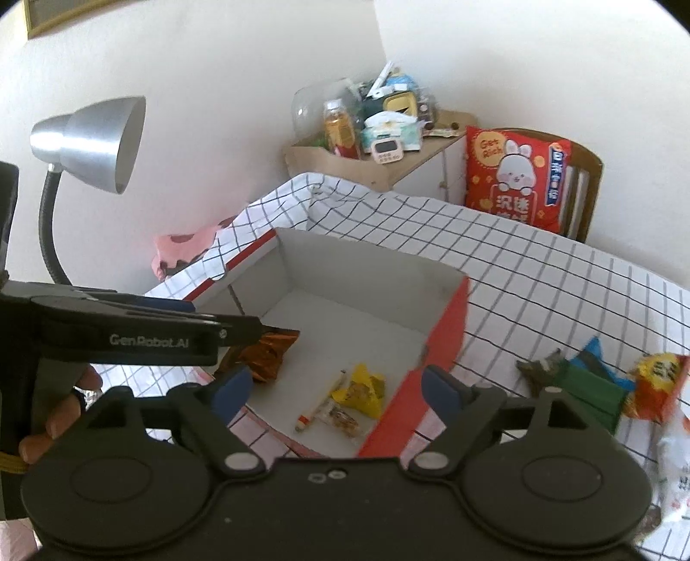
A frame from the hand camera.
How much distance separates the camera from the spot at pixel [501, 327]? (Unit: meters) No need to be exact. 0.36 meters
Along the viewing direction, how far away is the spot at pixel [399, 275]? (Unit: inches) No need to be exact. 14 inches
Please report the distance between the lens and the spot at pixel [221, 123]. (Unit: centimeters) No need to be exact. 68 centimeters
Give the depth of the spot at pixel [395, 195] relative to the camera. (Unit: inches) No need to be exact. 26 inches
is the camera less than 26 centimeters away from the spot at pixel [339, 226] No
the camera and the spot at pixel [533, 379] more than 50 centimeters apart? No
